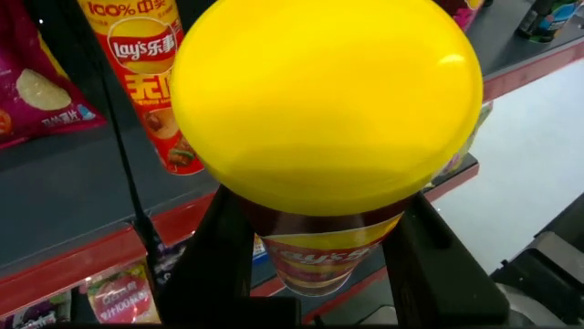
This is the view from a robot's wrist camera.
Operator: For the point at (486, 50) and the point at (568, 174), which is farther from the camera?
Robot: The point at (568, 174).
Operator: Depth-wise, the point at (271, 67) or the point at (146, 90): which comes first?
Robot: The point at (271, 67).
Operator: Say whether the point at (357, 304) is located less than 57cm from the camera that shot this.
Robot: No.
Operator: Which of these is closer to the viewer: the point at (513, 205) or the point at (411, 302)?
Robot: The point at (411, 302).
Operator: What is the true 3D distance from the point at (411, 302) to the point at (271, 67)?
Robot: 6.7cm.
